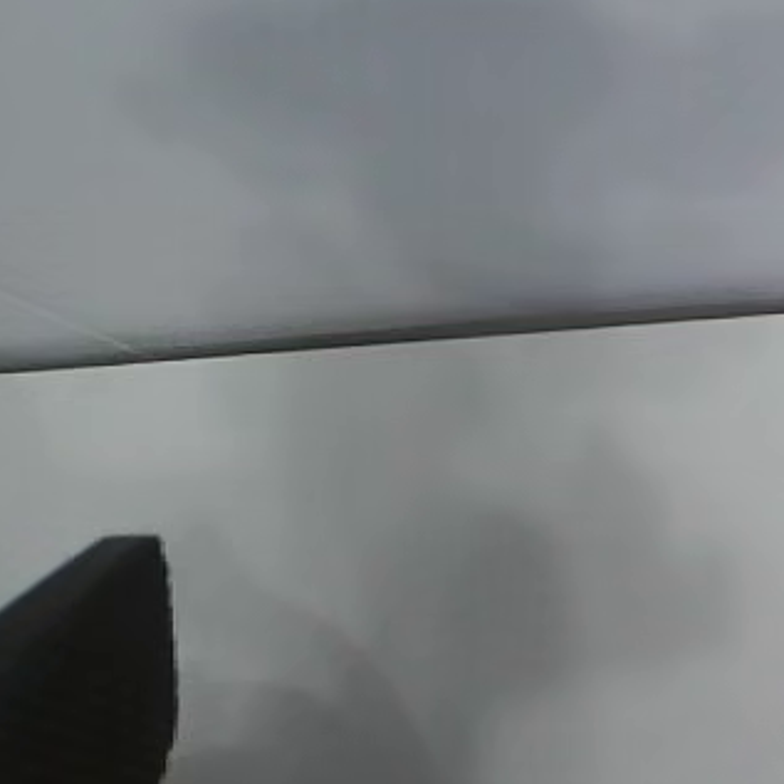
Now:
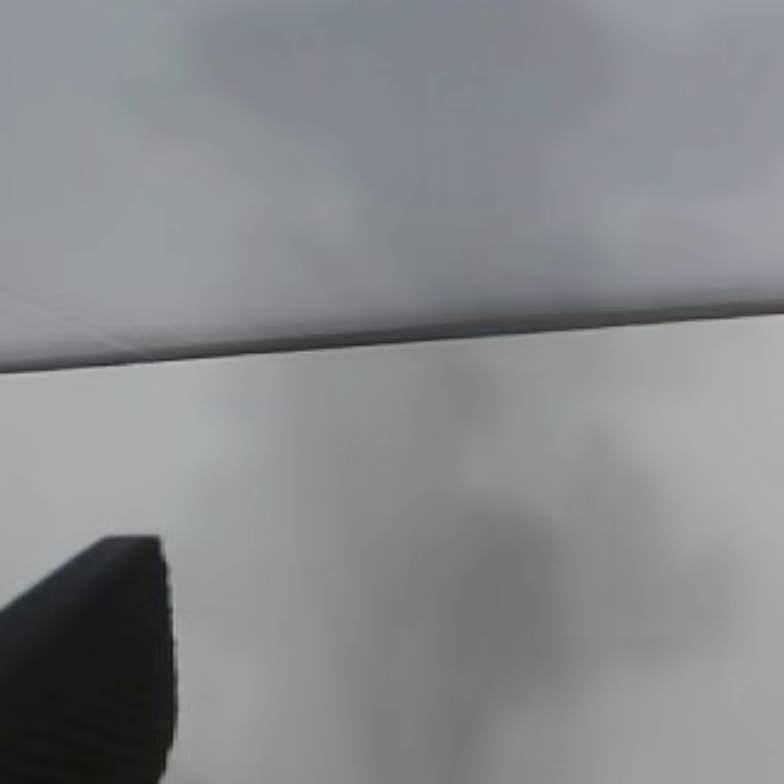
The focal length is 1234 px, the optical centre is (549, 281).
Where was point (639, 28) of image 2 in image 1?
[637, 27]
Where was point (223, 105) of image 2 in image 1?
[221, 104]
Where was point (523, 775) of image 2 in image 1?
[520, 775]
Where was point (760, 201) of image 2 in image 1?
[759, 201]
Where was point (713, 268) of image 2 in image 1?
[712, 268]
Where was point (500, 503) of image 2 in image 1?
[498, 503]
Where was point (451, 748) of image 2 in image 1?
[448, 748]
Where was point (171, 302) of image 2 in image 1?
[170, 302]
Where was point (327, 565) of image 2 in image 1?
[325, 565]
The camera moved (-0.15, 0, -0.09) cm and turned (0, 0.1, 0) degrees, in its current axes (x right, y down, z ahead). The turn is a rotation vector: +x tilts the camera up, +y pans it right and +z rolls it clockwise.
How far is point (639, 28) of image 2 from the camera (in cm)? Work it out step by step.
In image 1: (637, 27)
Lens distortion: small
Without the rotation = (637, 27) rotated by (0, -0.1, 0) degrees = (635, 27)
Shift in x = 635 - 639 = -4 px, too small to triangulate
Depth by eye: about 41.8 cm
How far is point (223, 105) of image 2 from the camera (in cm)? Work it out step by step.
In image 1: (221, 104)
Lens distortion: small
Without the rotation = (221, 104) rotated by (0, -0.1, 0) degrees = (219, 104)
Shift in x = 219 - 223 = -4 px, too small to triangulate
Depth by eye: about 44.9 cm
